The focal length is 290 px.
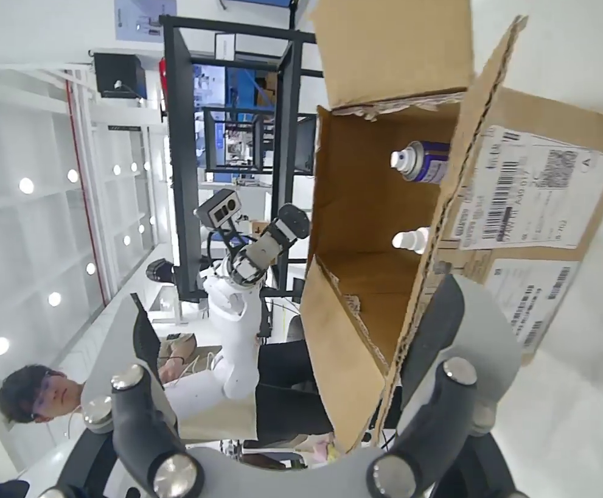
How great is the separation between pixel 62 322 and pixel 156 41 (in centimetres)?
431.1

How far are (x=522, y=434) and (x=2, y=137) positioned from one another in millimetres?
5468

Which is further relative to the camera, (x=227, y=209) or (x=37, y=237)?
(x=37, y=237)

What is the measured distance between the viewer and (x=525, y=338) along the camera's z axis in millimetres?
271

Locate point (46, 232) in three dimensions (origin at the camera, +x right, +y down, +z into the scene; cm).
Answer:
(-384.7, -22.9, 425.7)

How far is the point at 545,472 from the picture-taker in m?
0.259

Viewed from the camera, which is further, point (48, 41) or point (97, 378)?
point (48, 41)

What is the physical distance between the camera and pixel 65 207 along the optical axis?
465.8cm

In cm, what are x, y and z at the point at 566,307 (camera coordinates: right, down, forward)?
(24.2, 5.5, 25.7)

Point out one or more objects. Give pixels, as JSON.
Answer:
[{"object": "spray can", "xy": [420, 162]}]

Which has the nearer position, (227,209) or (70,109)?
(227,209)

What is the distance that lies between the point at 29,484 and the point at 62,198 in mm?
5578

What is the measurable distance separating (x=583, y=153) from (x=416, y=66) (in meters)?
0.137

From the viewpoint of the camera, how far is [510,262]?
0.231m

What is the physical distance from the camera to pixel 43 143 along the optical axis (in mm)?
4230

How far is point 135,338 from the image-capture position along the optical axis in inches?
3.58

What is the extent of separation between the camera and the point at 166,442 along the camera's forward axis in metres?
0.063

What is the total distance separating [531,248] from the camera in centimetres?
22.9
